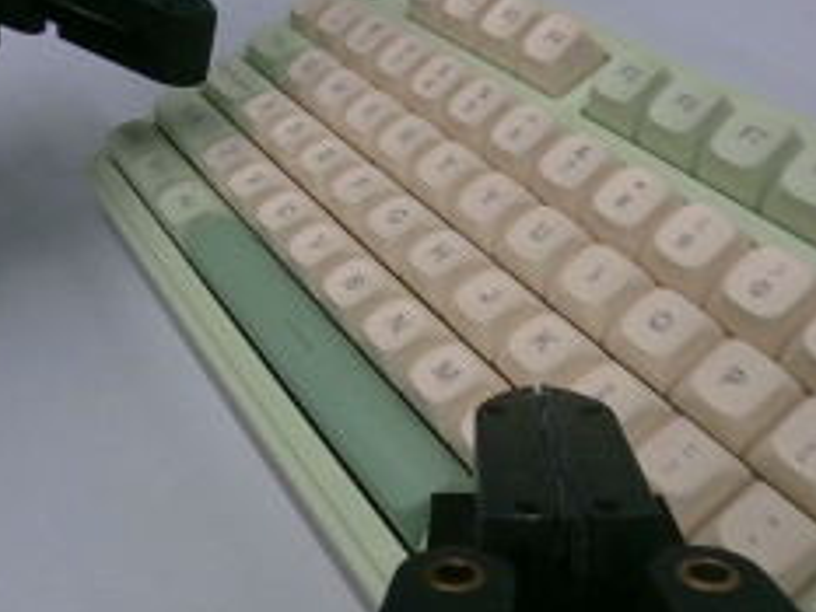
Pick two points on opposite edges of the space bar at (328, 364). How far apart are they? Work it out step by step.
Real span ≈ 1.6 cm
Endpoints: (292, 393), (351, 348)
Apparent span = √((351 − 292)² + (393 − 348)²) = 74 px
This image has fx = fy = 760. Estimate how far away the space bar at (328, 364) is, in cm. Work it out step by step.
Depth = focal length × real span ÷ apparent span = 760 × 1.6 ÷ 74 = 16.4 cm
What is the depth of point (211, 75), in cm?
25.0
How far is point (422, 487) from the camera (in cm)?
14.6
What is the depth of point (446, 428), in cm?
15.3
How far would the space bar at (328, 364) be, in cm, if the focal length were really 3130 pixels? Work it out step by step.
Depth = focal length × real span ÷ apparent span = 3130 × 1.6 ÷ 74 = 67.7 cm
